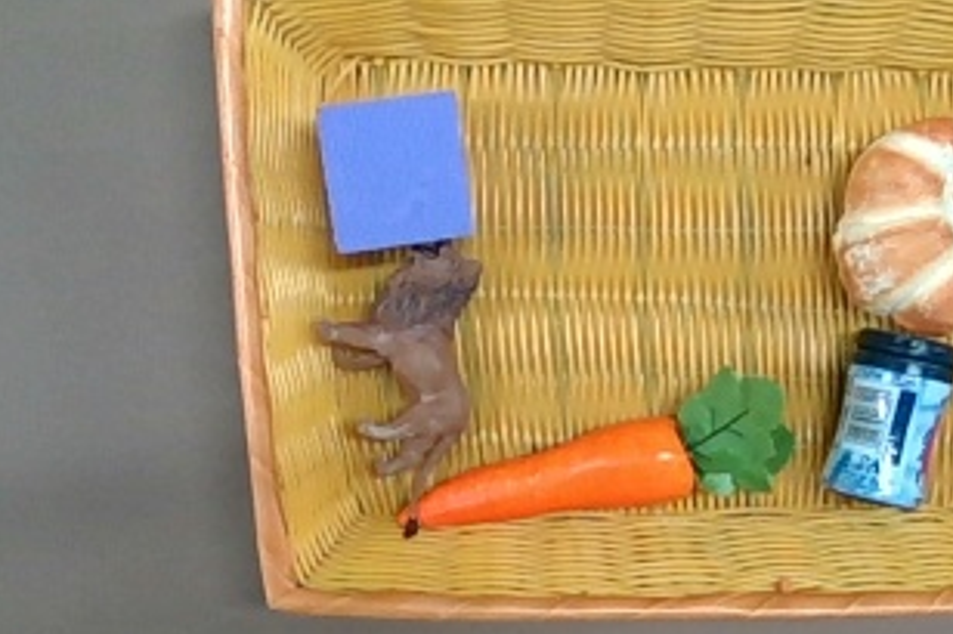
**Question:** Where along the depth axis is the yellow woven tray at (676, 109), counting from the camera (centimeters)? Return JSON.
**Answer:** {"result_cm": 55.7}

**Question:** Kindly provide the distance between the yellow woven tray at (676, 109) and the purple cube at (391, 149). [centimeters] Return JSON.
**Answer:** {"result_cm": 14.2}

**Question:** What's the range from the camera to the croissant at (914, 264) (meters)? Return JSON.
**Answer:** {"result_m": 0.531}

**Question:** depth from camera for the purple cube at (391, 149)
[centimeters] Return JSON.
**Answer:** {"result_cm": 50.1}

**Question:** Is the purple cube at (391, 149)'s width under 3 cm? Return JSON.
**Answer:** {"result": false}

